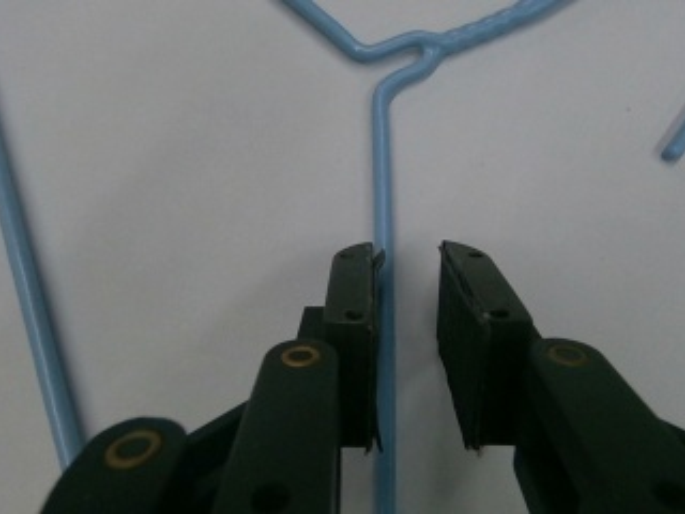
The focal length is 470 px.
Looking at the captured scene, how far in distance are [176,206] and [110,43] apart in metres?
0.053

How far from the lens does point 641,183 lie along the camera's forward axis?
0.113 meters

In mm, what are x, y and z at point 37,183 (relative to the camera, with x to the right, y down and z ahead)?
(-78, -19, 122)

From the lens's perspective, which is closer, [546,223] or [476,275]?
[476,275]

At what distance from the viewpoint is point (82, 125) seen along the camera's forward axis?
0.125 m

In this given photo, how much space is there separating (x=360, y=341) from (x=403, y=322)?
4.1cm

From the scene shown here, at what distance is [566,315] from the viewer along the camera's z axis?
10.7cm

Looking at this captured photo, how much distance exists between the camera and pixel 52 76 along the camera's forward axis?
0.129 metres

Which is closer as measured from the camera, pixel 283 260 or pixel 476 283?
pixel 476 283

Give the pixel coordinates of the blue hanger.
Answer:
(384, 193)

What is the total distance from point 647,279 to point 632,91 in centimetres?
5.0

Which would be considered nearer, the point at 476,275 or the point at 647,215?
the point at 476,275

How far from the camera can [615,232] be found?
0.110 m

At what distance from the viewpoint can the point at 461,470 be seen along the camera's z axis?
10.0 centimetres

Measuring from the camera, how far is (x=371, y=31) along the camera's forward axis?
126 mm

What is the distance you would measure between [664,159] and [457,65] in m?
0.058

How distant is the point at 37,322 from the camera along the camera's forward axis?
11.3 centimetres

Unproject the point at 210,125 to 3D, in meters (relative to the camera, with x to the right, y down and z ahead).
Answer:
(-0.034, -0.034, 0.123)
